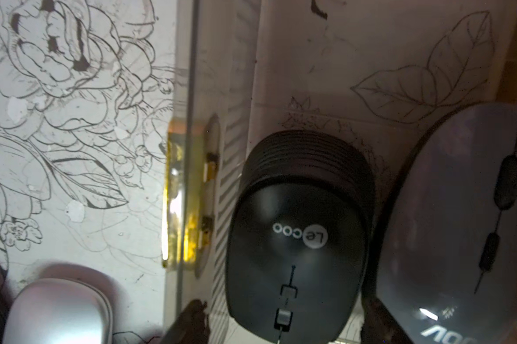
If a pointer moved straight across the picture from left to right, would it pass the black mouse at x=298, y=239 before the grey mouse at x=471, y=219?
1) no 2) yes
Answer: 2
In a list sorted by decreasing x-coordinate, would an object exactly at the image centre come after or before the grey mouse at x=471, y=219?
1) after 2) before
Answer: 1
